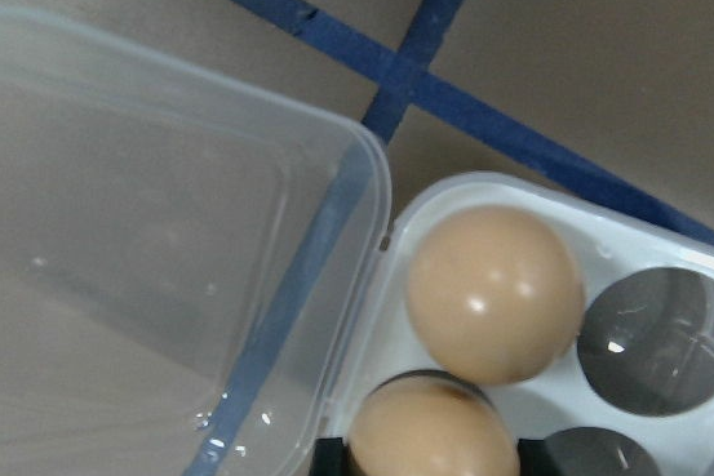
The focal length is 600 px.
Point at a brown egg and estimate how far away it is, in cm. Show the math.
Position in the image: (433, 454)
Opposite edges: (349, 469), (518, 469)
Apparent span = 518 - 349 = 169 px
Physical span: about 4.0 cm
Distance from the camera = focal length * physical span / apparent span = 600 * 4.0 / 169 = 14.2 cm
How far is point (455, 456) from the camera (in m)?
0.134
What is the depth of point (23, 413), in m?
0.198
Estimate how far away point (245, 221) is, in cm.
18.5
